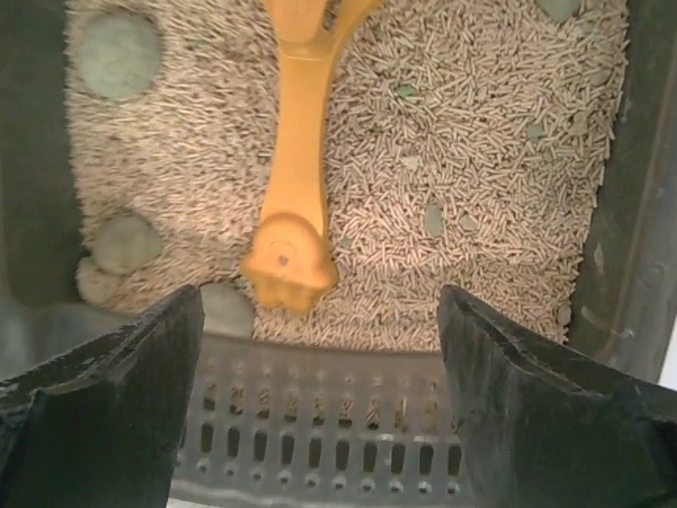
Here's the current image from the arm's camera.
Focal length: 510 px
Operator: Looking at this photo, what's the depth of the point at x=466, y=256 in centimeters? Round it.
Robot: 22 centimetres
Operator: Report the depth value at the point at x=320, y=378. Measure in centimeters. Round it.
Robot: 19 centimetres
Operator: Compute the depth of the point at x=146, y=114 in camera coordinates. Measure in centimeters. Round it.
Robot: 22 centimetres
